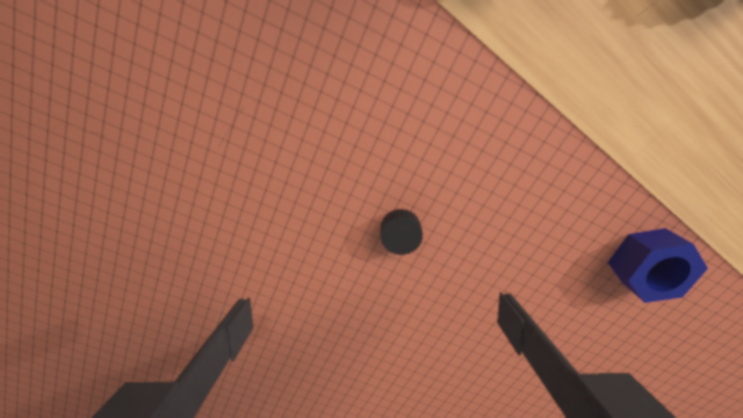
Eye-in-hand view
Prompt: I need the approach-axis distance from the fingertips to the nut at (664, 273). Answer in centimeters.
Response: 6.5

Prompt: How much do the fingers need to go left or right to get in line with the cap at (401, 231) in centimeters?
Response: right 1.6

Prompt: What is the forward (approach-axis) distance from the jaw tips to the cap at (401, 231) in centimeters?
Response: 5.8

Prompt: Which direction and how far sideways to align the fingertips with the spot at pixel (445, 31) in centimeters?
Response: right 3.5

